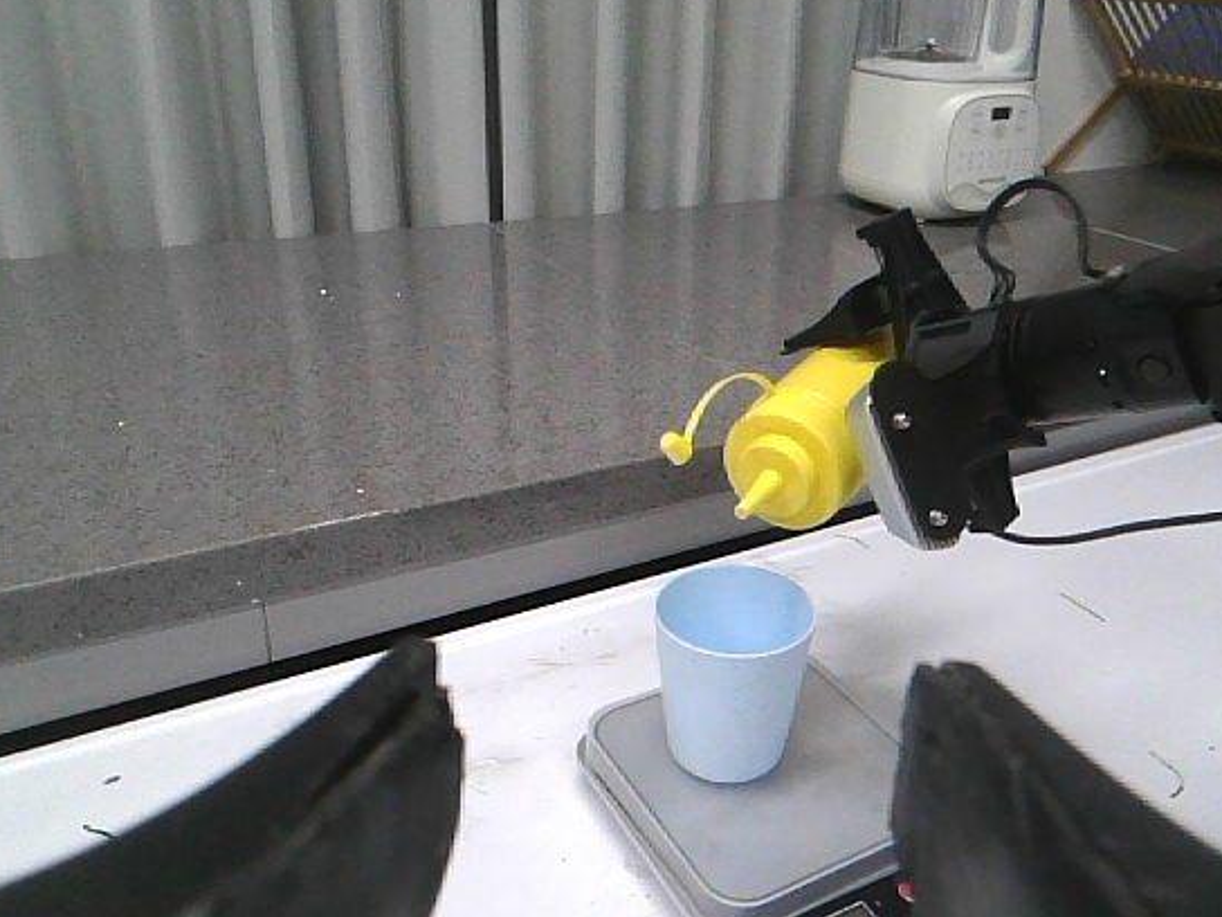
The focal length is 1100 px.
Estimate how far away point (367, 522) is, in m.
0.63
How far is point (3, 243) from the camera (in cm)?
103.3
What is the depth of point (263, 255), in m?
1.10
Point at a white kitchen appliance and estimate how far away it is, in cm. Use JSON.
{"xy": [940, 129], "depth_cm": 127.2}
